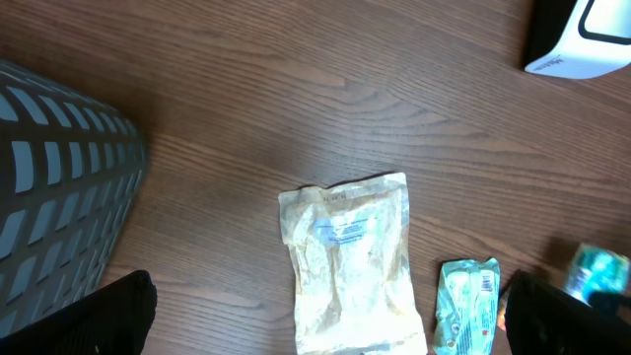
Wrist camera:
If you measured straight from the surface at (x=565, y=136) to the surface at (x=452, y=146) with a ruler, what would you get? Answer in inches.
Around 5.8 inches, point to point.
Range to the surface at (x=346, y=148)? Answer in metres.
I'd estimate 0.374 metres.
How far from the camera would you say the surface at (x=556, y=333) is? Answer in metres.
0.075 metres, roughly.
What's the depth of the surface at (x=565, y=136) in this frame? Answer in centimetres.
About 39.4 centimetres from the camera.
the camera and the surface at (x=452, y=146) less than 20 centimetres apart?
No.
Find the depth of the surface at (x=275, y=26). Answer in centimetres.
Maybe 35.1 centimetres.
